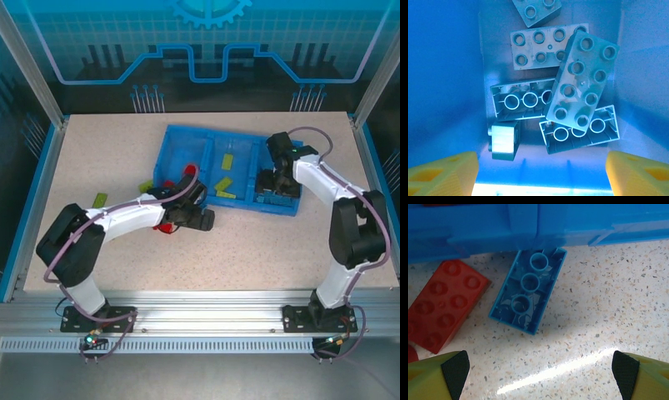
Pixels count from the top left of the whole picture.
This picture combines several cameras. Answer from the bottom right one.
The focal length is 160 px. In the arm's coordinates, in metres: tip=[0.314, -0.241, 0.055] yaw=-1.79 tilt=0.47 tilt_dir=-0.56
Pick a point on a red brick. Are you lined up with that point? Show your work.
Red brick: at (442, 304)
Going straight down, the gripper lands at: (532, 340)
Gap right in the image ≈ -0.063 m
Gap up in the image ≈ 0.032 m
Image right, in the arm's axes = (cos(yaw), sin(yaw)) = (cos(-1.79), sin(-1.79)) = (-0.217, -0.976)
Image up, in the arm's axes = (-sin(yaw), cos(yaw)) = (0.976, -0.217)
Move = gap right × image right + gap up × image up = -0.063 × (-0.217, -0.976) + 0.032 × (0.976, -0.217) = (0.045, 0.055) m
Target = tip + move = (0.314, -0.241) + (0.045, 0.055) = (0.359, -0.186) m
Length of the move = √(0.045² + 0.055²) = 0.071 m
Lined up (within 0.02 m)? 0.071 ≥ 0.02, so no
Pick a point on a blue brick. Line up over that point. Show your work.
Blue brick: at (528, 291)
Going straight down, the gripper lands at: (532, 340)
Gap right in the image ≈ -0.006 m
Gap up in the image ≈ 0.041 m
Image right, in the arm's axes = (cos(yaw), sin(yaw)) = (cos(-1.79), sin(-1.79)) = (-0.217, -0.976)
Image up, in the arm's axes = (-sin(yaw), cos(yaw)) = (0.976, -0.217)
Move = gap right × image right + gap up × image up = -0.006 × (-0.217, -0.976) + 0.041 × (0.976, -0.217) = (0.041, -0.003) m
Target = tip + move = (0.314, -0.241) + (0.041, -0.003) = (0.355, -0.244) m
Length of the move = √(0.041² + (-0.003)²) = 0.041 m
Lined up already (within 0.02 m)? 0.041 ≥ 0.02, so no
